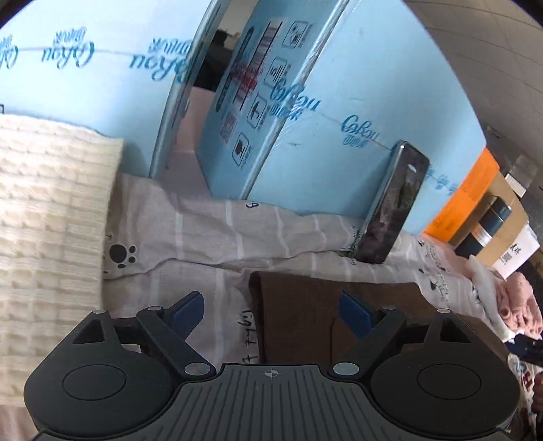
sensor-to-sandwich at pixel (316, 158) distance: No sandwich in this image
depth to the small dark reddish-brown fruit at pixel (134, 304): Small dark reddish-brown fruit not found
